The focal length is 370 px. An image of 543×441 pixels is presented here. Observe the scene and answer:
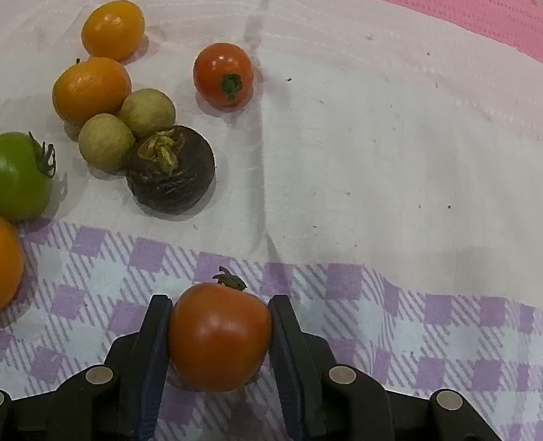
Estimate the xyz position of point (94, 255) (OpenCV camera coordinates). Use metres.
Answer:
(-0.069, 0.014, 0.131)

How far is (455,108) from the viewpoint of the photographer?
19.6 cm

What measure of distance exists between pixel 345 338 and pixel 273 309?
0.106 feet

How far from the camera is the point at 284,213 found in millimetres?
146

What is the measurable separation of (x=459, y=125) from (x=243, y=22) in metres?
0.147

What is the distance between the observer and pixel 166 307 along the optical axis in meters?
0.108

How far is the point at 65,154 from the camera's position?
0.152m

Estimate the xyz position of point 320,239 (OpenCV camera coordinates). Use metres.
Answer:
(0.019, 0.007, 0.143)

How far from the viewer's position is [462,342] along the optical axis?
0.428 feet

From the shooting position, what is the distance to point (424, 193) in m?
0.162

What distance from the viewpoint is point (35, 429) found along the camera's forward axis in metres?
0.057

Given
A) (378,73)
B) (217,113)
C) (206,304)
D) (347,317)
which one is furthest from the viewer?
(378,73)

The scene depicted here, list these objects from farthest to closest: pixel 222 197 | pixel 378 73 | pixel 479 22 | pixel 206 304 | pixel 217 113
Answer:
pixel 479 22 > pixel 378 73 > pixel 217 113 > pixel 222 197 > pixel 206 304

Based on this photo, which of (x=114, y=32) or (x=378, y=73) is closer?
(x=114, y=32)

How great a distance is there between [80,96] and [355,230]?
0.131 metres

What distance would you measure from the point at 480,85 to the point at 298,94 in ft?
0.470

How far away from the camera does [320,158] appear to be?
0.529 feet

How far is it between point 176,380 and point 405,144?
0.489 feet

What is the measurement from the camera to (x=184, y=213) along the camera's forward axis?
0.474ft

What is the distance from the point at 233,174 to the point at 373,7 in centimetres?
20.0

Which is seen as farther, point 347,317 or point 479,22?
point 479,22

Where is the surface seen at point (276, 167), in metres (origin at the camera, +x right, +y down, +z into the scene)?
(0.002, -0.023, 0.157)

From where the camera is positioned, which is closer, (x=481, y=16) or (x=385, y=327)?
(x=385, y=327)
